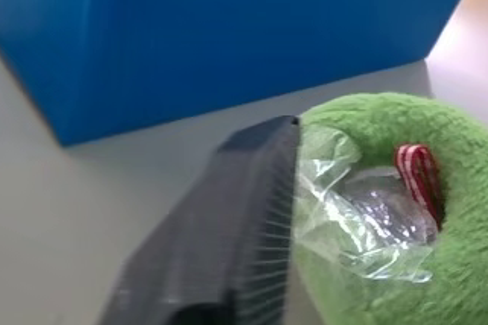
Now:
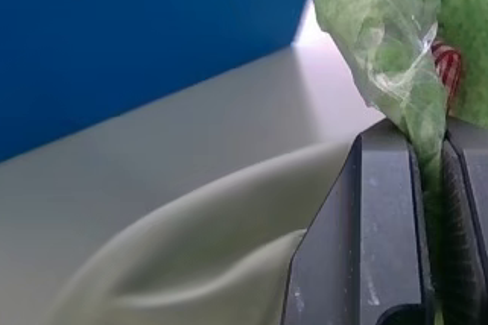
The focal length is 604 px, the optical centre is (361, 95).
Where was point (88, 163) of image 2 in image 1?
hidden
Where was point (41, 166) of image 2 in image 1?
[197, 135]
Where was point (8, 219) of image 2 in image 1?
[168, 178]
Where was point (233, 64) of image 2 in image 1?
[370, 69]
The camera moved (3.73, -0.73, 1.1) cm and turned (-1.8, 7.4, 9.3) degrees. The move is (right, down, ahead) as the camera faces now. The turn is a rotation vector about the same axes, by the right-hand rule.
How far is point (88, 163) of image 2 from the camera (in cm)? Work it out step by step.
Same point in image 1: hidden, so can't triangulate
Depth by eye ≈ 32.6 cm
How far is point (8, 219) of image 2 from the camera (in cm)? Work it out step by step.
Same point in image 1: (168, 178)
Lens distortion: too large to triangulate
Depth by eye ≈ 28.2 cm
